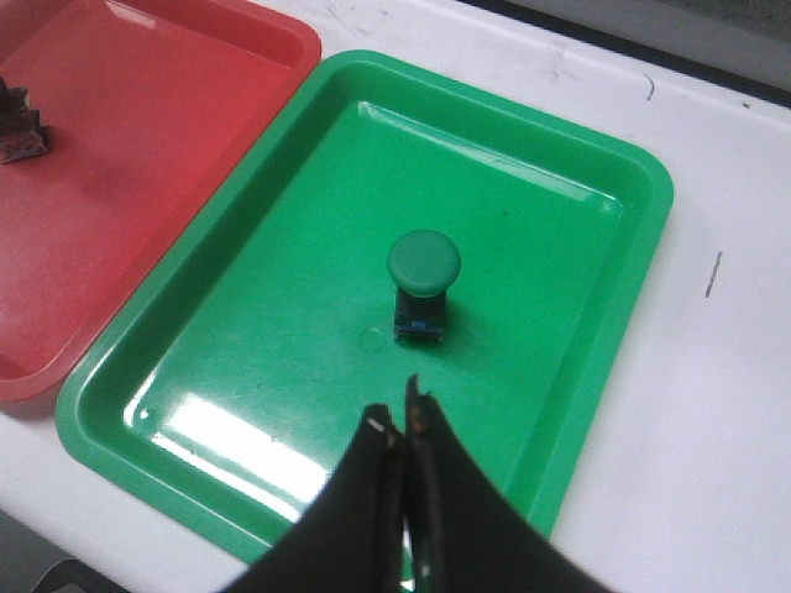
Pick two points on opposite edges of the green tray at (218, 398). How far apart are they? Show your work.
Physical size ≈ 31.3 cm
Edges: (279, 535), (446, 79)
Size in the image = √((446 − 279)² + (535 − 79)²) = 486 px
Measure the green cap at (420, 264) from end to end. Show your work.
Physical size ≈ 3.7 cm
Edges: (399, 286), (447, 238)
Size in the image = √((447 − 399)² + (286 − 238)²) = 68 px
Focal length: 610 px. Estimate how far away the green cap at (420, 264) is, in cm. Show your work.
Depth = focal length × physical size / size in the image = 610 × 3.7 / 68 = 33.2 cm
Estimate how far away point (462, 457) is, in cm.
8.9
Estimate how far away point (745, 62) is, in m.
0.458
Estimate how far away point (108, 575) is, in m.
0.311
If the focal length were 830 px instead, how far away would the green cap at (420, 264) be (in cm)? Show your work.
Depth = focal length × physical size / size in the image = 830 × 3.7 / 68 = 45.2 cm
